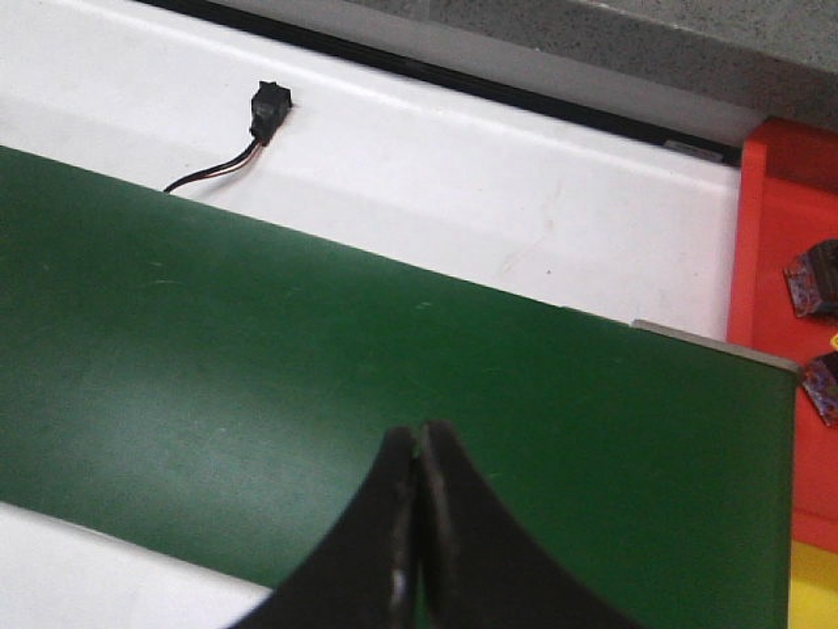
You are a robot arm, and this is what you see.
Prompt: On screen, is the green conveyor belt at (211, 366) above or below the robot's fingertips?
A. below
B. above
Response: B.

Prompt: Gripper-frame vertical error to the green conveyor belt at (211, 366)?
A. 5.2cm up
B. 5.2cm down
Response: B.

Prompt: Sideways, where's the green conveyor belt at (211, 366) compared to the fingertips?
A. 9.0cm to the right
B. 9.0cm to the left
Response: B.

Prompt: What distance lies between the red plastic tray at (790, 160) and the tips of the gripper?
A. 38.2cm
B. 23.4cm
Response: A.

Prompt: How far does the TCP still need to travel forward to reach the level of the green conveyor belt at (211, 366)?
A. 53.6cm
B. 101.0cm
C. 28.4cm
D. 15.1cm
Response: D.

